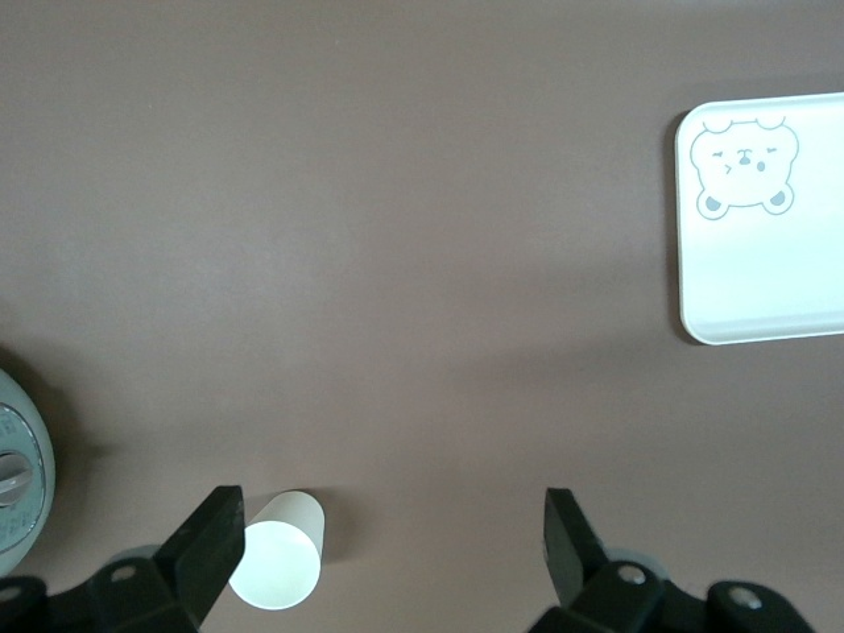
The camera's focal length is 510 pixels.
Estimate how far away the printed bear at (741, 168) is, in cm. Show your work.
True size ≈ 8.7 cm
Edges: (699, 172), (790, 165)
Size in the image = √((790 − 699)² + (172 − 165)²) = 91 px
Depth = focal length × true size ÷ size in the image = 510 × 8.7 ÷ 91 = 48.8 cm
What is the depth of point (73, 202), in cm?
45.9
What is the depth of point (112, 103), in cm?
45.1
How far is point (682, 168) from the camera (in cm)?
46.9
